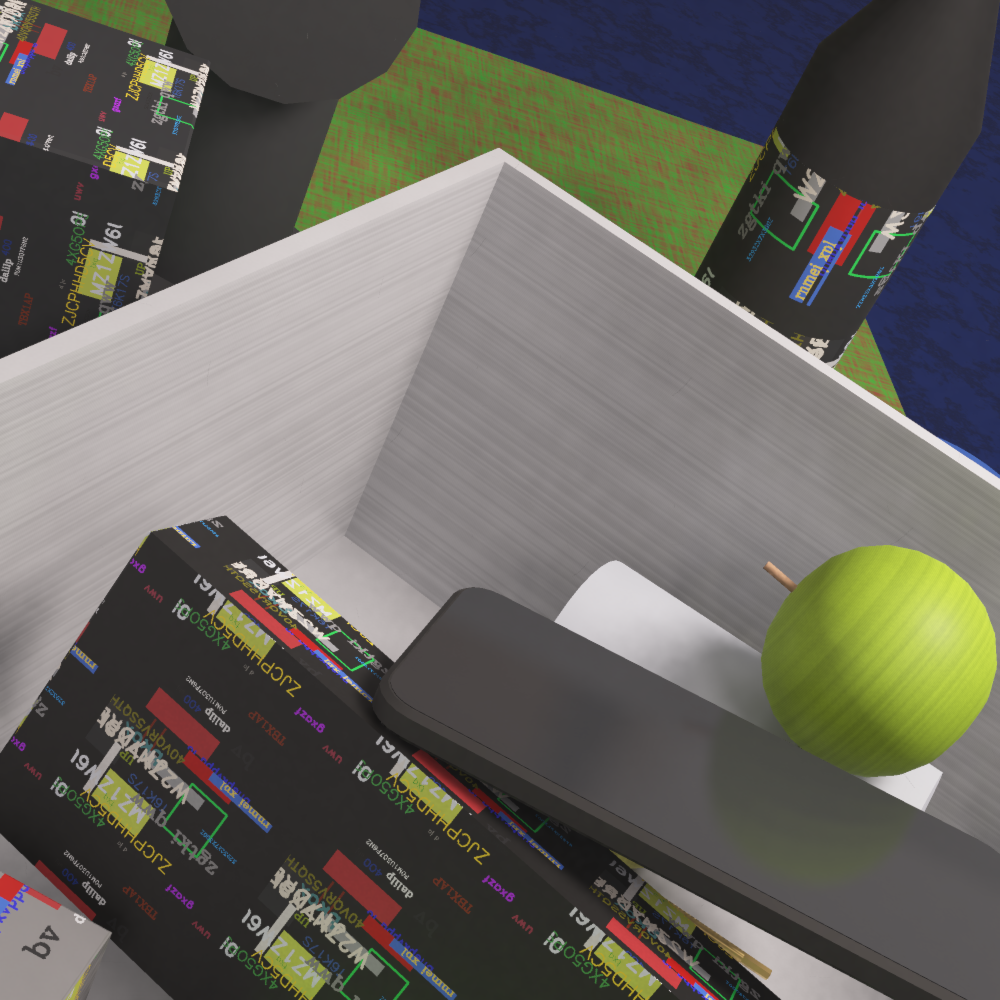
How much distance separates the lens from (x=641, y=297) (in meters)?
0.509

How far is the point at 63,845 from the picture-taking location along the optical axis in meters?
0.387

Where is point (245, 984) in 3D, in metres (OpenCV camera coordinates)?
(-0.059, 0.112, 0.375)

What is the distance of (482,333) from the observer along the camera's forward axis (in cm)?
54.5

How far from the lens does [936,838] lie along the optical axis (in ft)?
1.310

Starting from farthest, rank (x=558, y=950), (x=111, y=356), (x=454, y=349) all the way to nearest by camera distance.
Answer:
1. (x=454, y=349)
2. (x=111, y=356)
3. (x=558, y=950)

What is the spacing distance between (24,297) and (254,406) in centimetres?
8.9

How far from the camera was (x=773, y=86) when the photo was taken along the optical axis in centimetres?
355.1

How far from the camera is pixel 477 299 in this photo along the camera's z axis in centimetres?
54.1

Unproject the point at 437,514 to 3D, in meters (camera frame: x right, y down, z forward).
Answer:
(-0.023, 0.005, 0.585)

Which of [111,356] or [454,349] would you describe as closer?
[111,356]

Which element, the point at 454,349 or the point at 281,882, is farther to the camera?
the point at 454,349

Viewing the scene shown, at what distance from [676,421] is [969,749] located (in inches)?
5.49

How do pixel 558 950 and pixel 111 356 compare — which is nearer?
pixel 558 950

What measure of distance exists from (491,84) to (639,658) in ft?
1.979

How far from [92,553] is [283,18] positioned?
0.219 metres

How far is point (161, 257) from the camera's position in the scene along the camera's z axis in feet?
2.077

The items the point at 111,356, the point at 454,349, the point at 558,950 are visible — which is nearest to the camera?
the point at 558,950

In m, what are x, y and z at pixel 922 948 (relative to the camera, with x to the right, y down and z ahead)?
(0.092, 0.098, 0.352)

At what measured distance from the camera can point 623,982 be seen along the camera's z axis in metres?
0.345

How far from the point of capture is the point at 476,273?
537 mm

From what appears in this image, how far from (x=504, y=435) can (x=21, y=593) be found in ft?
0.640

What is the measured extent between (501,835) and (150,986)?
0.143 meters
